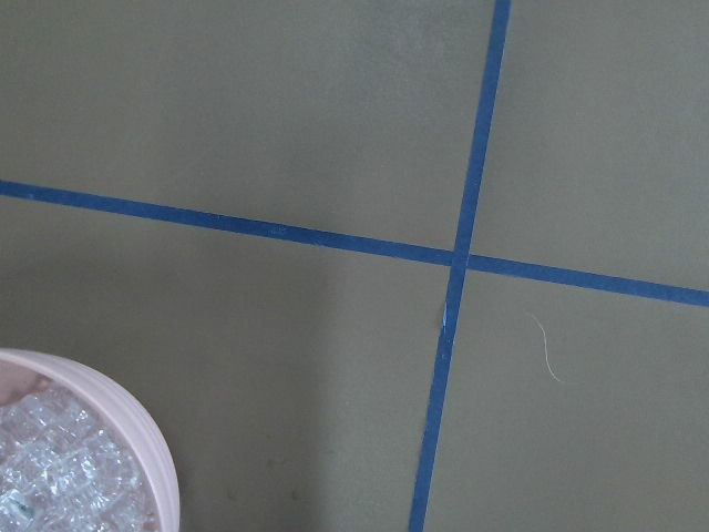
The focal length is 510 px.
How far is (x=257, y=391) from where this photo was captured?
343 millimetres

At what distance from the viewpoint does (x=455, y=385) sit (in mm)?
340

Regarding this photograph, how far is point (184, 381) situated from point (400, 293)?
156mm

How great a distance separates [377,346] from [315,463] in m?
0.089

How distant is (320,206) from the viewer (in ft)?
1.118

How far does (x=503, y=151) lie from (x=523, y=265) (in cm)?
7.6

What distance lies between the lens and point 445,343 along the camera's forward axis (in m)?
0.340

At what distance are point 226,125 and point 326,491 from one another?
9.96 inches

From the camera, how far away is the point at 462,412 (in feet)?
1.117

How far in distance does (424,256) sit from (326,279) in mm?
67

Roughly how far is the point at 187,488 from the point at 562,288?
28.3 centimetres

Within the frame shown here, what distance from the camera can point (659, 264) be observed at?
1.106 ft

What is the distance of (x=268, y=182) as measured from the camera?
0.341 m

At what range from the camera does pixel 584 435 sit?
1.113 ft

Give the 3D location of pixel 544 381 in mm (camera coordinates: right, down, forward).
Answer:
(125, 78, 339)

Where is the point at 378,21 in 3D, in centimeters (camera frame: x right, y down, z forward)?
(1.5, -16.1, 33.9)

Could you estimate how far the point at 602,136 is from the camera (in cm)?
33.7

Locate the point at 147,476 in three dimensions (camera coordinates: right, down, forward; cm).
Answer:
(-10.1, 10.3, 24.8)
